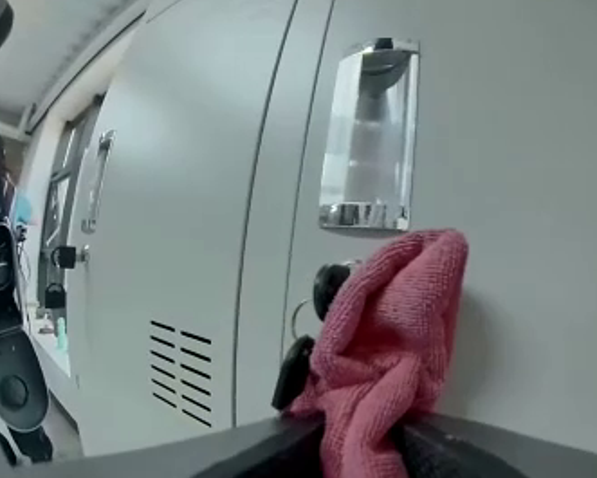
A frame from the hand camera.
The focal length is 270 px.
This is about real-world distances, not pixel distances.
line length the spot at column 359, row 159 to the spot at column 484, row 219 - 6 cm.
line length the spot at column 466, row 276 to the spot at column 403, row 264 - 3 cm.
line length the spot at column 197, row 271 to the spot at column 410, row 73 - 16 cm.
